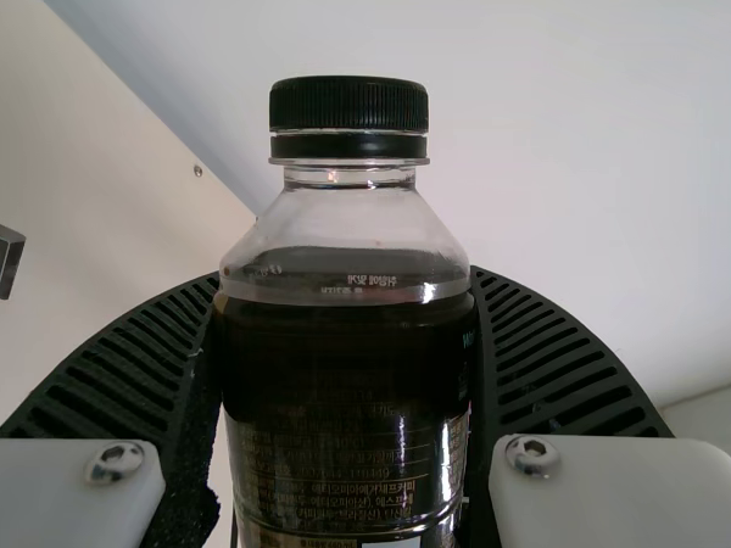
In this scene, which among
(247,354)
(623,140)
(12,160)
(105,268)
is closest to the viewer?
(247,354)

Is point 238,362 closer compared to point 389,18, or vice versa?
point 238,362

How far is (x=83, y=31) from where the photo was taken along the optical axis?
1.630 ft

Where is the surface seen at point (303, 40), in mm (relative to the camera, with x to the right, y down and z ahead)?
(-66, -252, 507)

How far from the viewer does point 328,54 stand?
520mm

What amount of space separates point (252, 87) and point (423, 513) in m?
0.558

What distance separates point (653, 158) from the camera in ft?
2.042

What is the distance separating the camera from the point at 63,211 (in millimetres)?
407

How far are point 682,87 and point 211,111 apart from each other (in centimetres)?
57.0

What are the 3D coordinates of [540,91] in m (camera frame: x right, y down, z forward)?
(0.205, -0.213, 0.546)

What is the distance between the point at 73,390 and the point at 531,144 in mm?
616

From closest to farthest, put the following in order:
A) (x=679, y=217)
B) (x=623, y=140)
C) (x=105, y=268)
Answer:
(x=105, y=268) < (x=623, y=140) < (x=679, y=217)

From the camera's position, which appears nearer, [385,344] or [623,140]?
[385,344]

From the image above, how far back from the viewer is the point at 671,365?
45.46 inches

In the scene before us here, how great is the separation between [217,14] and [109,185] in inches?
8.21

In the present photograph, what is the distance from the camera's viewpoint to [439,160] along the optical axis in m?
0.631

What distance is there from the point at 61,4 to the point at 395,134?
0.533 metres

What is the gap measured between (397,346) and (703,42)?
59.7 centimetres

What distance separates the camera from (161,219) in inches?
20.93

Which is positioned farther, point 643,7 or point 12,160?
point 643,7

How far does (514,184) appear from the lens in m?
0.662

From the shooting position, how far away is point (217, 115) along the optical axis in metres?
0.609

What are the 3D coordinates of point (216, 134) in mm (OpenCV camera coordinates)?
(-200, -187, 637)
